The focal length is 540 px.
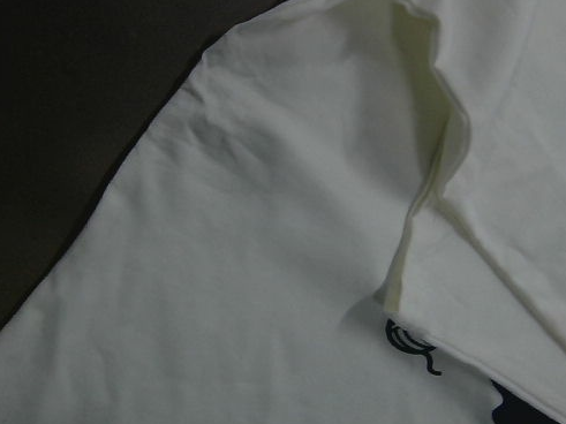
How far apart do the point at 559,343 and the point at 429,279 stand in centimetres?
9.9

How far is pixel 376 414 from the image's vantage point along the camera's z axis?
0.902 ft

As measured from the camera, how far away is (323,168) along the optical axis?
0.840ft

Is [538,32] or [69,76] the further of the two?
[538,32]

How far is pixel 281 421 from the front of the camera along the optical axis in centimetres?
25.9

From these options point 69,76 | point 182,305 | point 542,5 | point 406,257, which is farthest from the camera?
point 542,5

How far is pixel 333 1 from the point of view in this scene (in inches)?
9.89

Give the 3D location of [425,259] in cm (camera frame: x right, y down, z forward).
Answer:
(7.3, 2.4, 27.2)

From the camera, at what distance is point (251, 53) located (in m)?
0.243

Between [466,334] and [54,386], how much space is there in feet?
0.650

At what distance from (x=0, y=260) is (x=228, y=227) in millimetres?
94

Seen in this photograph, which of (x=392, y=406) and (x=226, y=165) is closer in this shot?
(x=226, y=165)

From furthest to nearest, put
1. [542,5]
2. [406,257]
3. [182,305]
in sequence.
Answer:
1. [542,5]
2. [406,257]
3. [182,305]

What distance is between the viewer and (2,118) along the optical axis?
0.215 m

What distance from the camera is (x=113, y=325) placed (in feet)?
0.766

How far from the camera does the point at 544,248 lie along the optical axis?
0.979ft

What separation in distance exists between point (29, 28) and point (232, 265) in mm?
130

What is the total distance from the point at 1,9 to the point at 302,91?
0.424 ft

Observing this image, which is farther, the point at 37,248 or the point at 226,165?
the point at 226,165

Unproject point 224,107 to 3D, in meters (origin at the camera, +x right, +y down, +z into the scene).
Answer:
(-0.026, -0.047, 0.241)

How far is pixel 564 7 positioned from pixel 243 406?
0.274 m

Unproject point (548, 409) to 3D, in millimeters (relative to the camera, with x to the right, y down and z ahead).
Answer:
(150, 112, 302)

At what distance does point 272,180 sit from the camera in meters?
0.249
